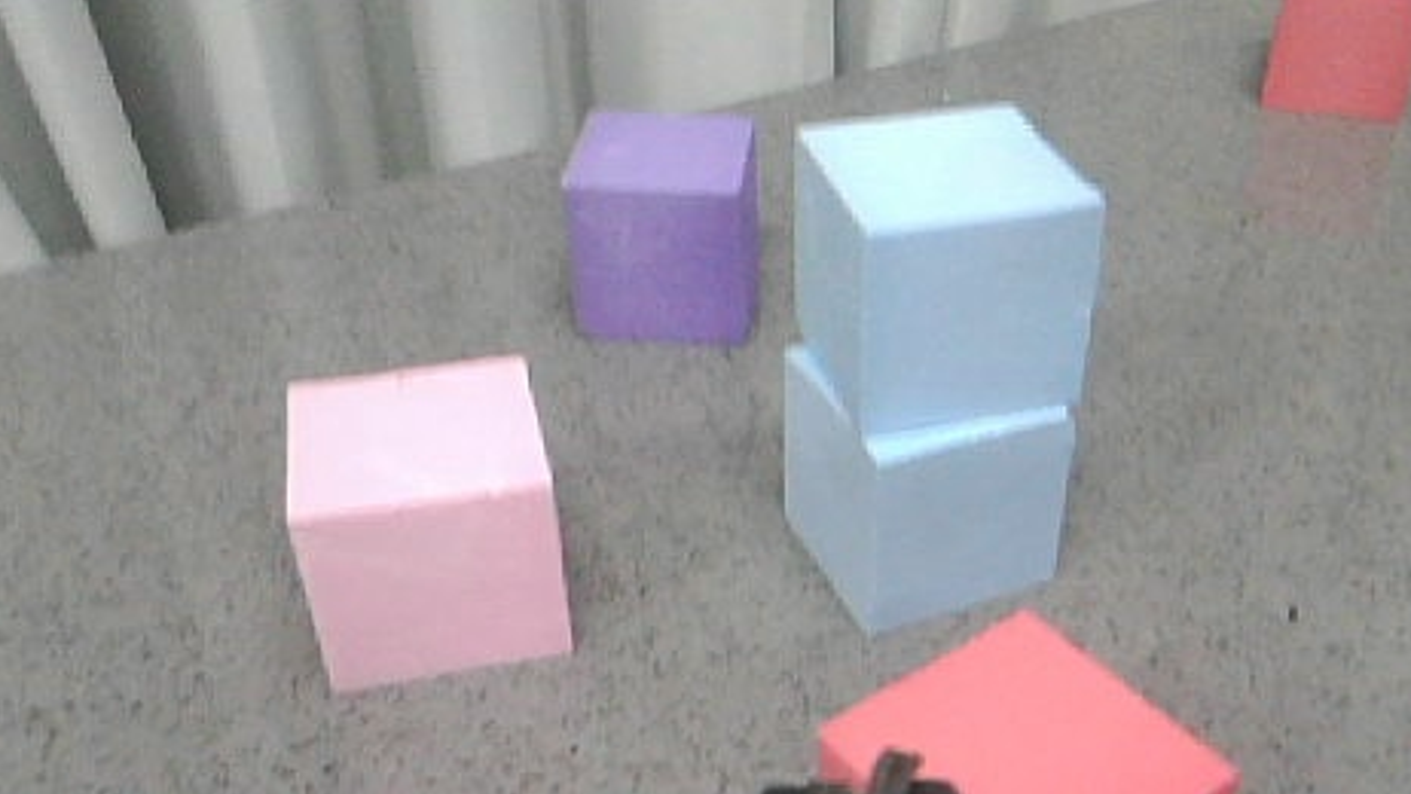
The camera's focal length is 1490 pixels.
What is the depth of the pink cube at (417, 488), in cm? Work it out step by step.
Physical size ≈ 8.1 cm
Edges: (400, 370), (445, 669)
Apparent size = √((445 − 400)² + (669 − 370)²) = 302 px
Distance from the camera = focal length × physical size ÷ apparent size = 1490 × 8.1 ÷ 302 = 40.0 cm
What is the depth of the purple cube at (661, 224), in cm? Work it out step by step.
Physical size ≈ 8.0 cm
Edges: (661, 114), (661, 340)
Apparent size = 340 − 114 = 226 px
Distance from the camera = focal length × physical size ÷ apparent size = 1490 × 8.0 ÷ 226 = 52.7 cm
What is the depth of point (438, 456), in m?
0.375
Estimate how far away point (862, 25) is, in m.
0.730
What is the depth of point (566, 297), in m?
0.553
